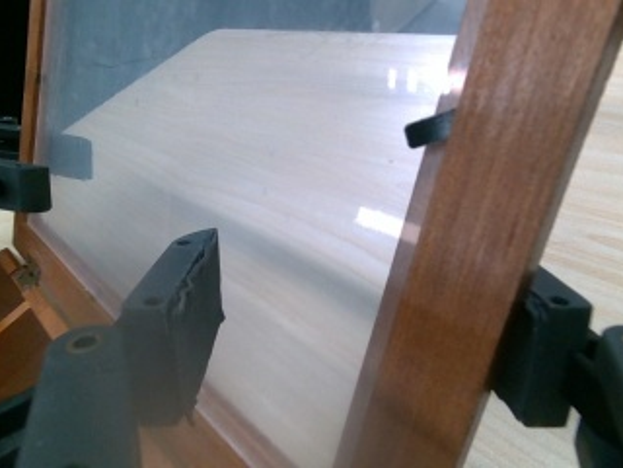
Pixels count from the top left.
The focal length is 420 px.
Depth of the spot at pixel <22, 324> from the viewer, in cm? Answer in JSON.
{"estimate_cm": 19.3}
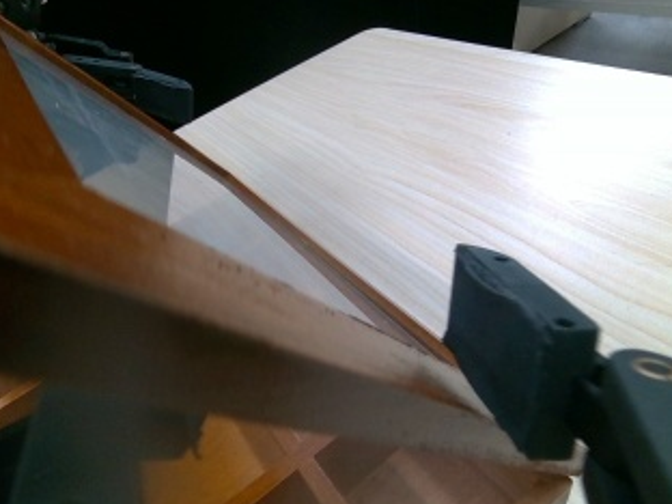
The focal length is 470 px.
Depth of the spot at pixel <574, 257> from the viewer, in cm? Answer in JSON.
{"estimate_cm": 29.2}
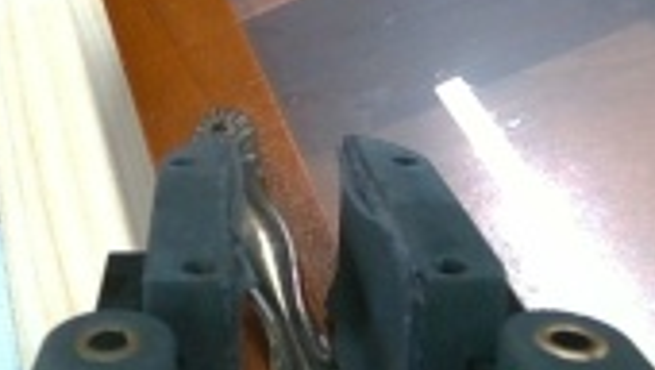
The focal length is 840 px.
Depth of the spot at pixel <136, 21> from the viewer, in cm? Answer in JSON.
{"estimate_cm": 16.0}
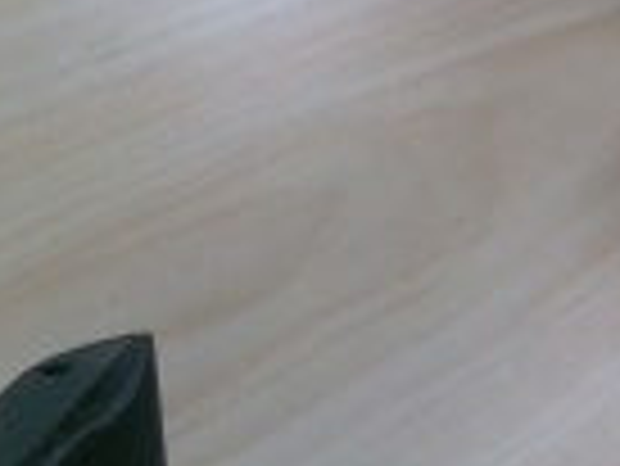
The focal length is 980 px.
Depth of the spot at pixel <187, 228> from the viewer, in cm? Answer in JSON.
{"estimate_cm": 15.2}
